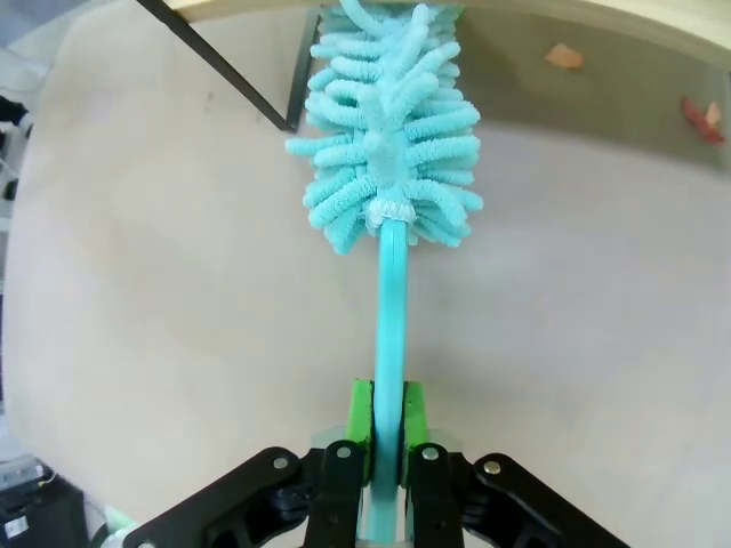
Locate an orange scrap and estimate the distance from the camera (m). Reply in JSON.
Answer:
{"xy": [562, 55], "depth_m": 0.265}

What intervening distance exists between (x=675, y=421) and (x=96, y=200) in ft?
1.841

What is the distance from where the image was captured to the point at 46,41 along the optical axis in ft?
5.189

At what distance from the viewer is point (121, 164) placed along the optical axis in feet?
1.148

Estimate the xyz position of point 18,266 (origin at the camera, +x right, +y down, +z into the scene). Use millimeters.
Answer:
(-437, -21, 389)

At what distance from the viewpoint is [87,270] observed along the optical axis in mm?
356

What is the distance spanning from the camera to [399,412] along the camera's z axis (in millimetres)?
123

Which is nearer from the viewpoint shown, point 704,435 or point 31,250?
point 704,435

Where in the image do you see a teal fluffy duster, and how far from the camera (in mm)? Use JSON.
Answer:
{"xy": [388, 160], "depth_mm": 126}

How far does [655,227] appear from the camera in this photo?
0.248 metres

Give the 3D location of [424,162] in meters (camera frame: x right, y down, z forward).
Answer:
(0.020, -0.040, 0.131)

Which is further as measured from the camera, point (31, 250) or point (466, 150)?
point (31, 250)

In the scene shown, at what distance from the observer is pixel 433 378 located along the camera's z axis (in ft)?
0.921

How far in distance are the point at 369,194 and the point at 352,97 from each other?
0.036 m

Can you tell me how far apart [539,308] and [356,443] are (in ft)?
0.665

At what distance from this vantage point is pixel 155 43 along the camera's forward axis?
35.1 cm

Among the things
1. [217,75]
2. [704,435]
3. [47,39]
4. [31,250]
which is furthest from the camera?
[47,39]

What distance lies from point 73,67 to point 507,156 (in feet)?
1.729

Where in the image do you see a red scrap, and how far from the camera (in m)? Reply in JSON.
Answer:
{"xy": [699, 114], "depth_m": 0.236}

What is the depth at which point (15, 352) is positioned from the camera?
1.275 feet
